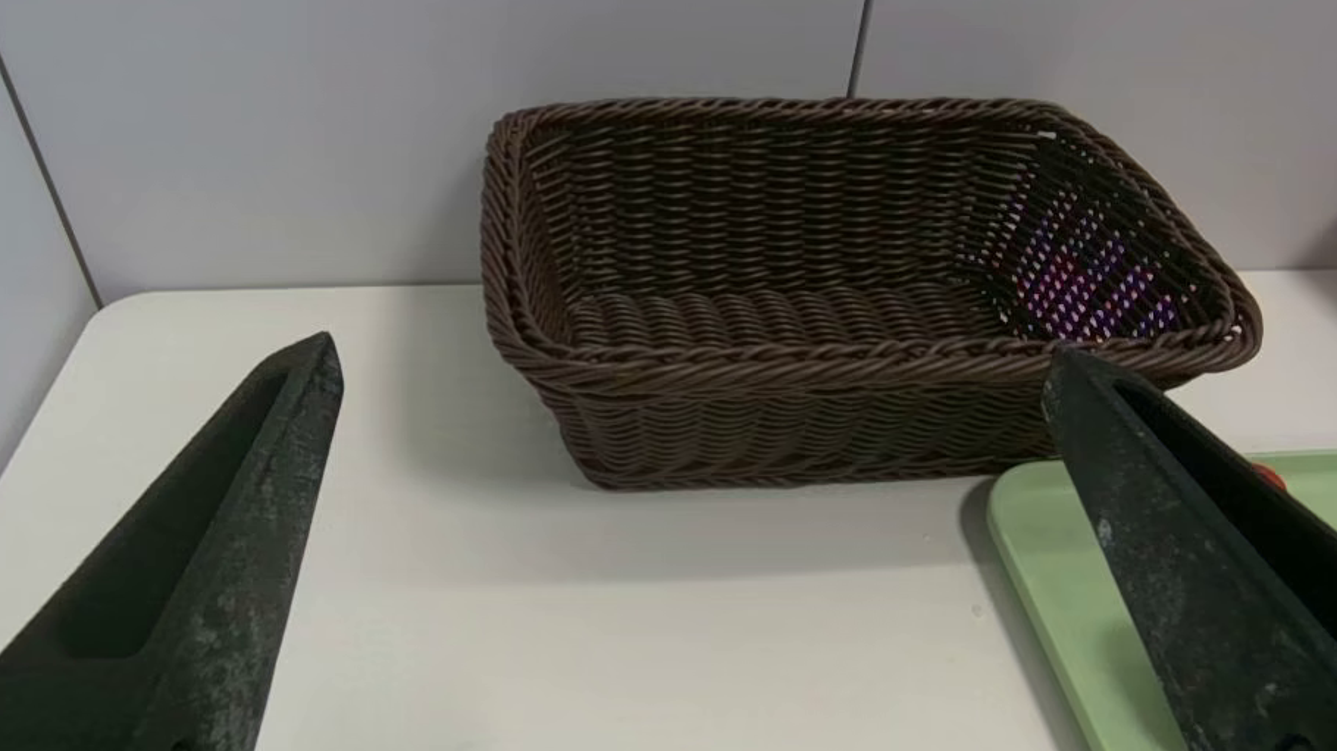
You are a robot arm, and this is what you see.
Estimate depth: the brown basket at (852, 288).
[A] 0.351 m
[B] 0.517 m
B
